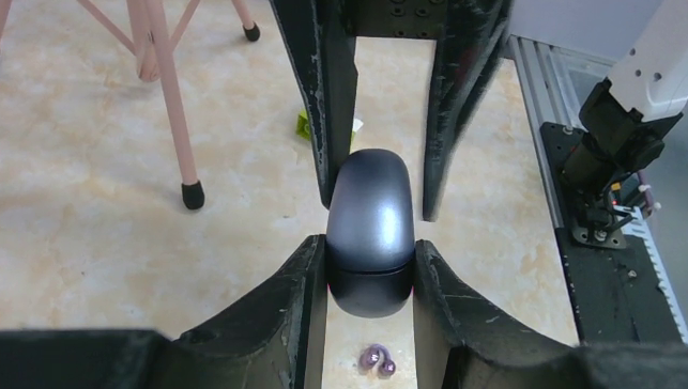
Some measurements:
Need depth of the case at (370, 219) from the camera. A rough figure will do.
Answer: The distance from the camera to the case at (370, 219) is 0.13 m.
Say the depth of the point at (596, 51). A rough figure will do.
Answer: From the lens, the point at (596, 51) is about 0.78 m away.
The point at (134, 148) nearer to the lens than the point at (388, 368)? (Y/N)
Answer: N
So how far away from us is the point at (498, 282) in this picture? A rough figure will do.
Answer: The camera is separated from the point at (498, 282) by 0.47 m.
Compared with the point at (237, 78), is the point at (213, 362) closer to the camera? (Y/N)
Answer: Y
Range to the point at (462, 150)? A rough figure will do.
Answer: The image puts the point at (462, 150) at a depth of 0.58 m.
